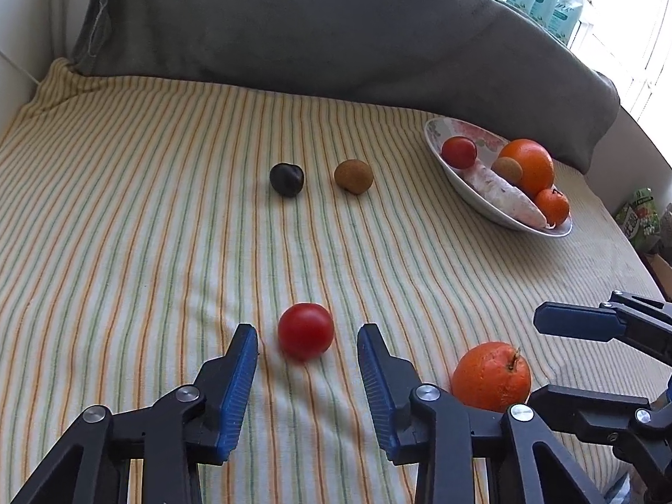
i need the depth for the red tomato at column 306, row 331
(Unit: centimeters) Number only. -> 12.9
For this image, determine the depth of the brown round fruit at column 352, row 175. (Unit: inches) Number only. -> 8.6
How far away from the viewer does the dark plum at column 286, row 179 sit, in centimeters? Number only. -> 20.6
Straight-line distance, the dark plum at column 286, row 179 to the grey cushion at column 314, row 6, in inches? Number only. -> 7.5
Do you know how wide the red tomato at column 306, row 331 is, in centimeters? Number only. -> 2.4
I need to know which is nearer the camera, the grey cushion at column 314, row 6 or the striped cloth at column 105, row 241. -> striped cloth
